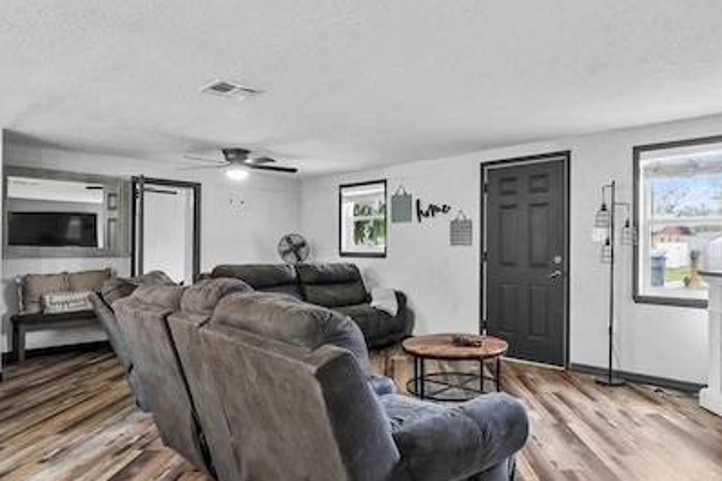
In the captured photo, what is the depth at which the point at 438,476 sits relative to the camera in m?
1.70

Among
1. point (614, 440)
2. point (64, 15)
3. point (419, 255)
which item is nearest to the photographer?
point (64, 15)

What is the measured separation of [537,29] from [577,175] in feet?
8.89

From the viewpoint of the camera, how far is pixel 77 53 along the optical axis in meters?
3.09

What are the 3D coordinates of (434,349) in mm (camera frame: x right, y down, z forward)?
(538, 778, 3790)

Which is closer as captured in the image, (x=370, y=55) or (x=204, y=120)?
(x=370, y=55)

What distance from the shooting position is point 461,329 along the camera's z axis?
241 inches

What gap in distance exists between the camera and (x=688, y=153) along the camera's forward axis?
4185mm

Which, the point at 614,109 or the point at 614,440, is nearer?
the point at 614,440

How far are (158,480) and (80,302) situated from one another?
3.74m

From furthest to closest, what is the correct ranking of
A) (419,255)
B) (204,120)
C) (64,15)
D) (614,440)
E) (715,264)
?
(419,255)
(204,120)
(715,264)
(614,440)
(64,15)

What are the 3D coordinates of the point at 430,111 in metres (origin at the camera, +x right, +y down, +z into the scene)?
(0.56, -1.01, 4.16)

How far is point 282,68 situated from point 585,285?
11.0 ft

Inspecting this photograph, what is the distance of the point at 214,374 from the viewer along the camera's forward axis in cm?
216

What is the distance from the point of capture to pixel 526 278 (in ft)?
17.6

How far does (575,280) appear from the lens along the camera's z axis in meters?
4.92

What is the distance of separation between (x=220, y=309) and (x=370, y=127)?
2.96m

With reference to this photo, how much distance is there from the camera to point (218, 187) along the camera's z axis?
763 cm

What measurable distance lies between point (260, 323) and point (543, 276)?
3.98 meters

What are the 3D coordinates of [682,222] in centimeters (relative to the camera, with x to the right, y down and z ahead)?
(273, -15, 425)

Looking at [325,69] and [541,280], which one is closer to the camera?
[325,69]

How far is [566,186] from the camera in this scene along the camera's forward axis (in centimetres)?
499

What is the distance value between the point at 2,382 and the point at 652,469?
521 cm
